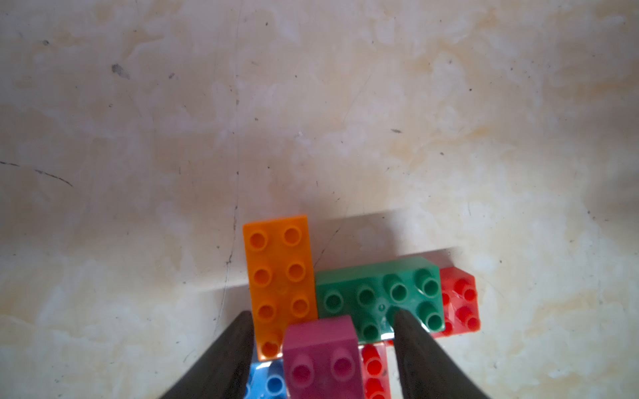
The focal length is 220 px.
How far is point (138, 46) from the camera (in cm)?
14.1
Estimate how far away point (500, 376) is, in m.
0.156
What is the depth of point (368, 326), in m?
0.108
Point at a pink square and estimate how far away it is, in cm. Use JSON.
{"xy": [321, 359], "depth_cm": 8.8}
